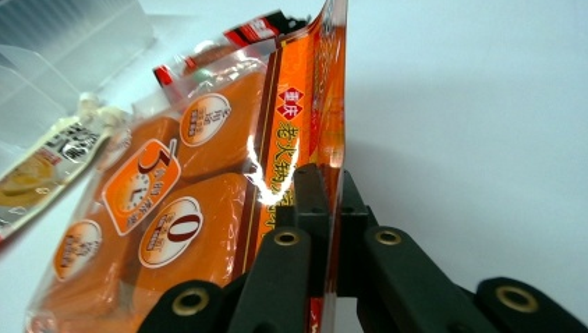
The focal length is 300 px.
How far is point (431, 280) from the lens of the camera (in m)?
0.06

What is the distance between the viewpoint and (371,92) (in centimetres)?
23.1

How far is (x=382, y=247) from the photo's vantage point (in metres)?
0.07

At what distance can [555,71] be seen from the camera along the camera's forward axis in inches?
7.71

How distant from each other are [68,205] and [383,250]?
0.28 meters

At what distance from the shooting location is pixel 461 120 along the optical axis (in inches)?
7.57

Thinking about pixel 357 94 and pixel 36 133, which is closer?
pixel 357 94

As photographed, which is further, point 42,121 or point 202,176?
point 42,121

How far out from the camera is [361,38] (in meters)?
0.28

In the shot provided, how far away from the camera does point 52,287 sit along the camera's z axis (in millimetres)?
170

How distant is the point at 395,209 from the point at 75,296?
0.585ft

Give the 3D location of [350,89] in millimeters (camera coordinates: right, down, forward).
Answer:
(45, -61, 240)

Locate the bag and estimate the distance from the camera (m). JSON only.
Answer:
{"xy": [208, 201], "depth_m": 0.160}

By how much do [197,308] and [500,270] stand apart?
0.14 meters

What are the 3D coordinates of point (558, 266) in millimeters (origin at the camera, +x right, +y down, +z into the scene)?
(116, 44, 132)

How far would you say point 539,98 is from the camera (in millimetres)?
187

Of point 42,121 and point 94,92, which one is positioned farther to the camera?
point 94,92

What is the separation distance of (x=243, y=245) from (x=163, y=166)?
0.297 feet
